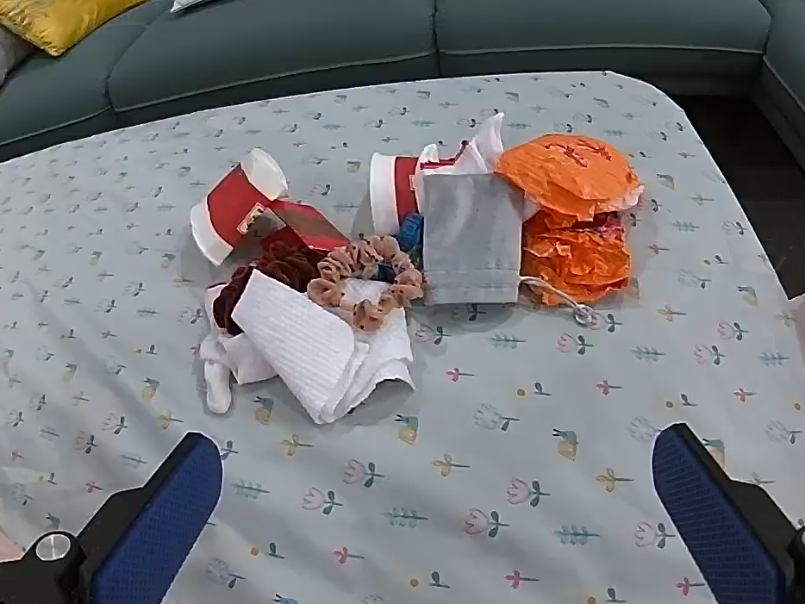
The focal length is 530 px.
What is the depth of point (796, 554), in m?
0.062
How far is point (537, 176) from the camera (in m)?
0.365
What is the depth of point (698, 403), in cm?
30.6
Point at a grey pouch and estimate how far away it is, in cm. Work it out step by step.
Position in the image: (471, 239)
Edges: (471, 175), (471, 302)
Apparent size = 302 - 175 = 127 px
True size ≈ 9.1 cm
Depth = focal length × true size / apparent size = 530 × 9.1 / 127 = 38.0 cm
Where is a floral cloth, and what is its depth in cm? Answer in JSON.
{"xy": [481, 519], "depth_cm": 27.7}
